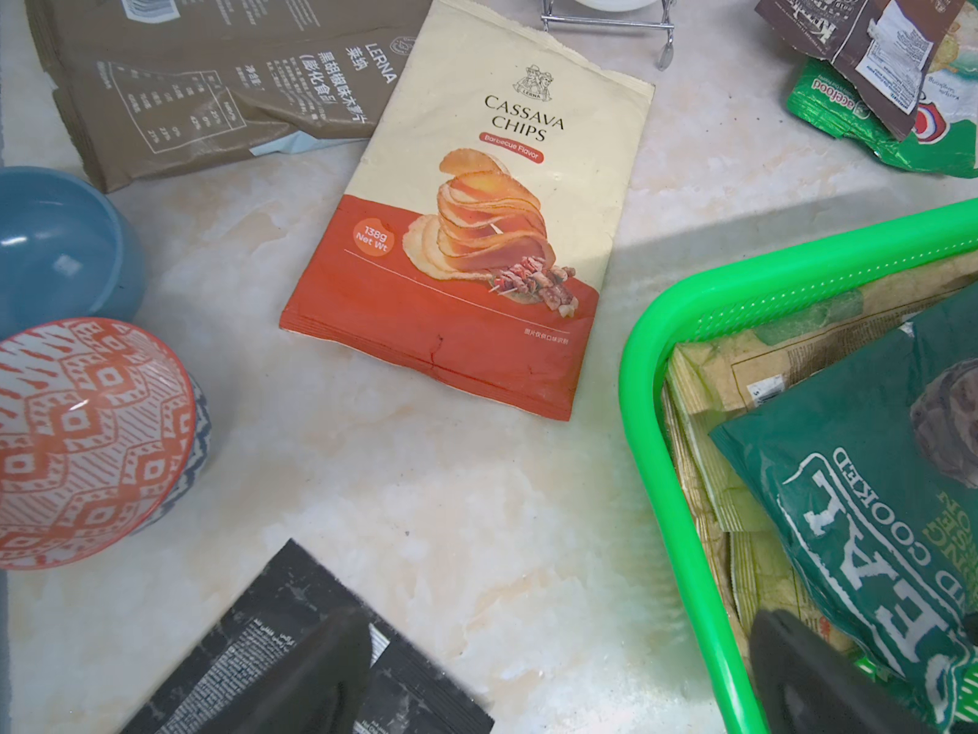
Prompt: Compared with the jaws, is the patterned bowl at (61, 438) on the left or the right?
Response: left

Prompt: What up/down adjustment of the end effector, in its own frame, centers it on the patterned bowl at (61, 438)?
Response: down: 2.2 cm

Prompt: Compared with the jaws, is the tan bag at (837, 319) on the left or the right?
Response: right

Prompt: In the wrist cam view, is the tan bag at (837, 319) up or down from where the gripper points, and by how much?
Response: up: 1.0 cm

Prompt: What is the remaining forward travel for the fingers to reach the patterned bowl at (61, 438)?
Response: approximately 10.5 cm

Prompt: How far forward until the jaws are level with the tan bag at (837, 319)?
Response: approximately 17.8 cm

